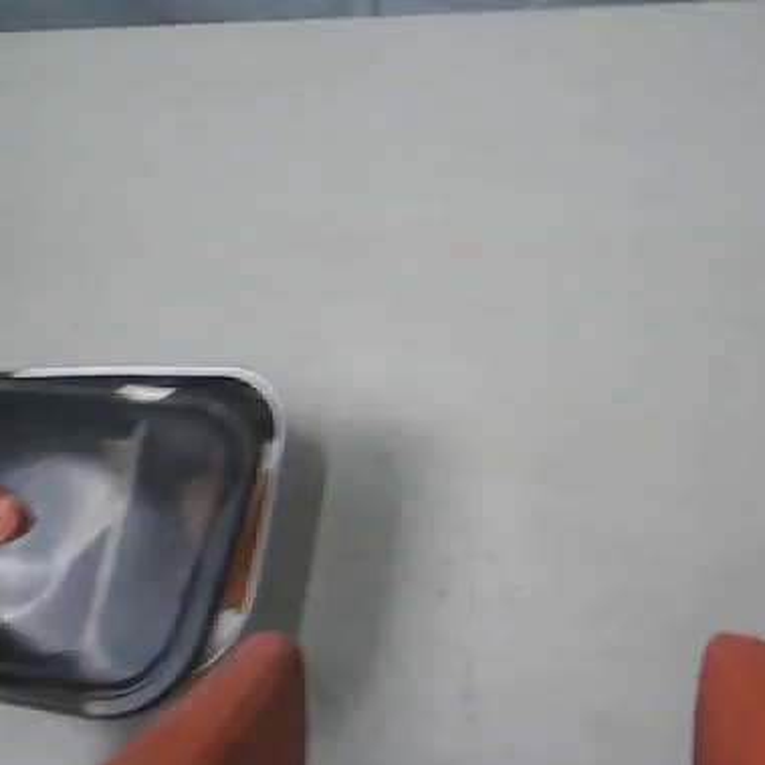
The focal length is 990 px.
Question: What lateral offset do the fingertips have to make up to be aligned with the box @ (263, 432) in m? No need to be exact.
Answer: Just about 0.11 m to the left.

